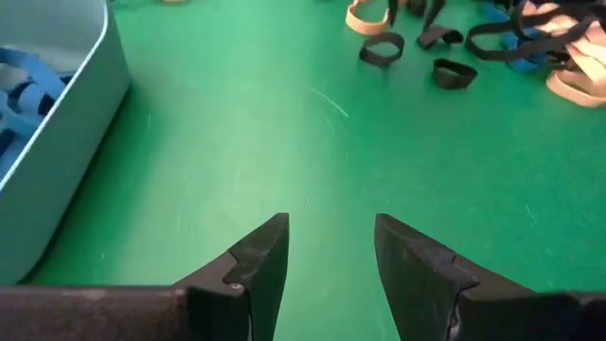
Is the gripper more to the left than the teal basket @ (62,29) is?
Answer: no
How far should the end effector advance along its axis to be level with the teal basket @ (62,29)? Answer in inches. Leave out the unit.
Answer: 8.7
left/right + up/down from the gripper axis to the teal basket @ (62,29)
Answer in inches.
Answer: 9.5 left, 3.3 up
